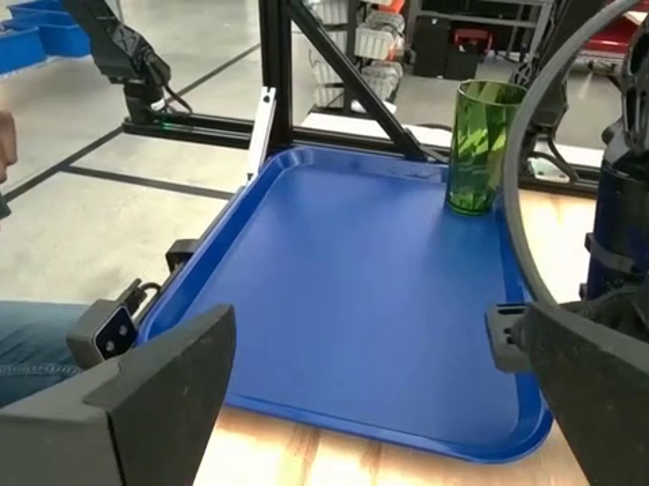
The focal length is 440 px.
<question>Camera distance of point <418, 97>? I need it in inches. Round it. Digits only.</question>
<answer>133</answer>
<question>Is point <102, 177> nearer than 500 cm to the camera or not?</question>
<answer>yep</answer>
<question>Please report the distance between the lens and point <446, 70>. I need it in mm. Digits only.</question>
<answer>3735</answer>
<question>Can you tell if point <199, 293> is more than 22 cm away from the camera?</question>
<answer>yep</answer>
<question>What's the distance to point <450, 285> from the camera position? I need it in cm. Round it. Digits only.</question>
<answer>46</answer>
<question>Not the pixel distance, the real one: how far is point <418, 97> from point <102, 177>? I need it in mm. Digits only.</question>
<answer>2304</answer>
